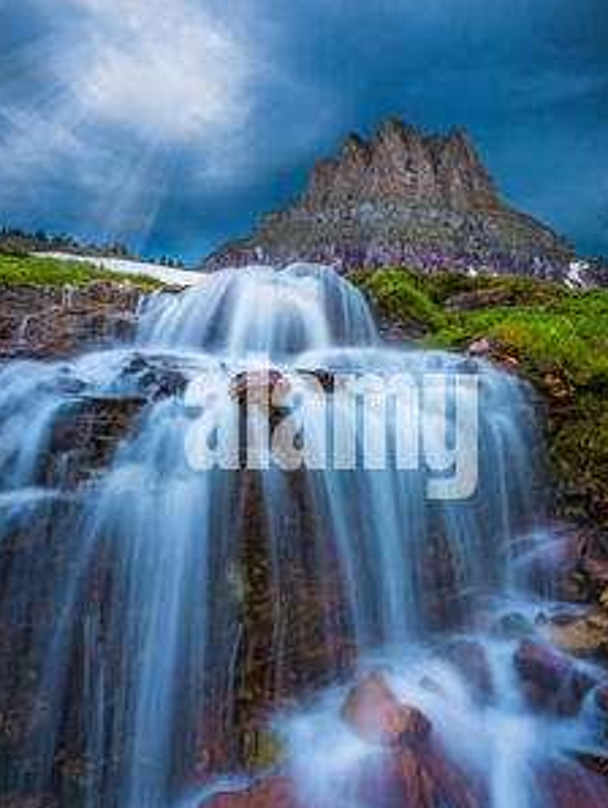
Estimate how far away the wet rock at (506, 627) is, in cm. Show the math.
Edges: (488, 626), (529, 626)
True size ≈ 39.9 cm
Apparent size = 529 − 488 = 41 px
Focal length ≈ 450 px
Distance = focal length × true size ÷ apparent size = 450 × 39.9 ÷ 41 = 437.9 cm
